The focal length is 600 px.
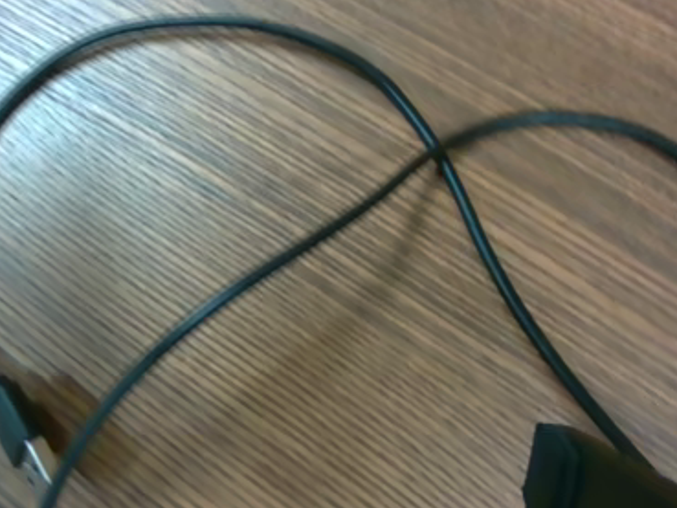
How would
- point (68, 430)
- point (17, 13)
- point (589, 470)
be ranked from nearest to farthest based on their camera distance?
1. point (589, 470)
2. point (68, 430)
3. point (17, 13)

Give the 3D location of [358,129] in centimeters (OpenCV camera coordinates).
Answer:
(0.5, -3.5, 17.0)

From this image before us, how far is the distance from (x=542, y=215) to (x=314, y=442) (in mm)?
85

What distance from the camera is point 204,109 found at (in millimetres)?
168

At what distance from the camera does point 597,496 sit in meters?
0.086

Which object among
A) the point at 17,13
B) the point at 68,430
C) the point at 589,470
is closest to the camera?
the point at 589,470

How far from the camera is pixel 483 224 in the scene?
167mm

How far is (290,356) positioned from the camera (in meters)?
0.156

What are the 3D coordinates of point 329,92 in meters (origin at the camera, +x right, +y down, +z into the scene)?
(-0.003, -0.047, 0.171)

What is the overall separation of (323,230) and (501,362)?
2.24 inches

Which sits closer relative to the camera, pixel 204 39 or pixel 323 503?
pixel 323 503

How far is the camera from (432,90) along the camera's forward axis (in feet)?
0.569

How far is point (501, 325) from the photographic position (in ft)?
0.532

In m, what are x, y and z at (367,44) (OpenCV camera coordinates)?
(0.008, -0.061, 0.175)

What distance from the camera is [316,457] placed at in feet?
0.498

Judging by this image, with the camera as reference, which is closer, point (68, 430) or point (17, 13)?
point (68, 430)

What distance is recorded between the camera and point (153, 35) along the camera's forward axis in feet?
0.561

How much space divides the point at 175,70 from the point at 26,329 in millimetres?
85

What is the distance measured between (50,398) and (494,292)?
12.0cm

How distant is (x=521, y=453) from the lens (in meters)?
0.156

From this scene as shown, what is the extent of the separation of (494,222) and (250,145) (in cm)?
7.0
